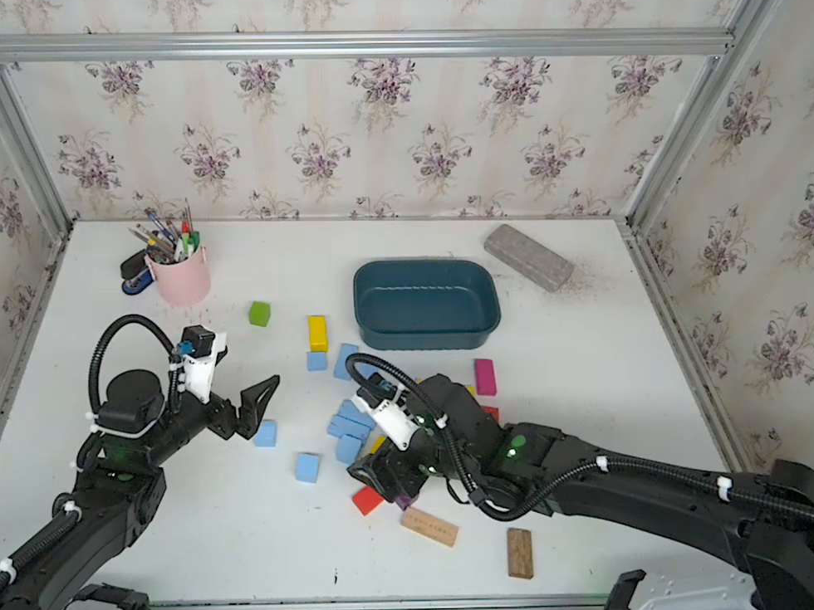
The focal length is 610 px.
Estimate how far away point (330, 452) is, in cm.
91.5
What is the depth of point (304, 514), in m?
0.865
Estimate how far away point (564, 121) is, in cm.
111.5
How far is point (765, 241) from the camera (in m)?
0.936
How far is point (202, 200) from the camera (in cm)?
122.0
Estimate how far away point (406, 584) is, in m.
0.805
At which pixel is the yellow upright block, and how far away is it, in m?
(316, 327), 1.050 m
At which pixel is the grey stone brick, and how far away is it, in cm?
(528, 256), 113.7 cm
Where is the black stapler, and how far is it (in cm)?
(137, 273), 108.6 cm
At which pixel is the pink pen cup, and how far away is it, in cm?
(185, 283), 103.3 cm
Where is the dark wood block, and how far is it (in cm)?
(518, 539), 82.7 cm
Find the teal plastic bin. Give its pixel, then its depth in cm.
(400, 304), 110.0 cm
